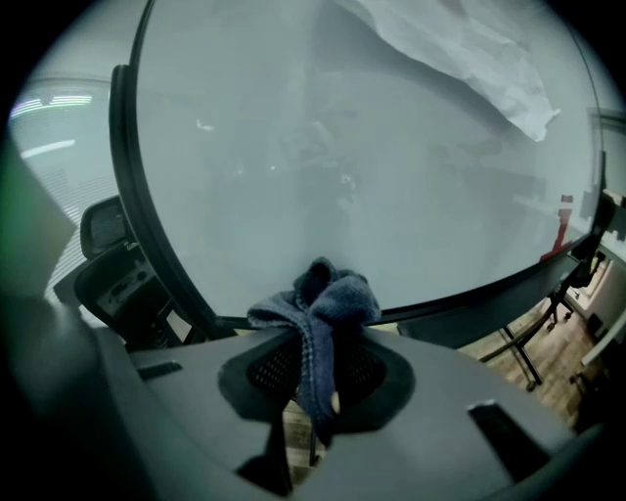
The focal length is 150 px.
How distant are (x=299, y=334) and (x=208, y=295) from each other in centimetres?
38.0

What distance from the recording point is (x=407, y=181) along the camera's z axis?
200 millimetres

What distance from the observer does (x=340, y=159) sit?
7.67 inches

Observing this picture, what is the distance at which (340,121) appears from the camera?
17.0 cm

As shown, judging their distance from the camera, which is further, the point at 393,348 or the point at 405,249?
the point at 405,249

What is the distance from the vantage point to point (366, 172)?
201 mm

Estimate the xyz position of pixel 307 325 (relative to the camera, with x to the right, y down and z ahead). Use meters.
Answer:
(-0.007, 0.049, 0.090)

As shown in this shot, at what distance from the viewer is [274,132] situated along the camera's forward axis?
18.1cm

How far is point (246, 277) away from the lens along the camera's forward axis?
297 mm

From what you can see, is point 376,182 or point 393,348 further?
point 376,182

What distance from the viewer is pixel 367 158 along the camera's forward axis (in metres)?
0.191

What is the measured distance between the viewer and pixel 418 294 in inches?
11.47

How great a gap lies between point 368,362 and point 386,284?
0.245 metres

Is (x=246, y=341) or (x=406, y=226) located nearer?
(x=246, y=341)

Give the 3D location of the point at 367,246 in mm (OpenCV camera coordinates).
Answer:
(84, -8, 251)

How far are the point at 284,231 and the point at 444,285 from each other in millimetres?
369

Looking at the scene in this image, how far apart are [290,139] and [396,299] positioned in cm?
36.8
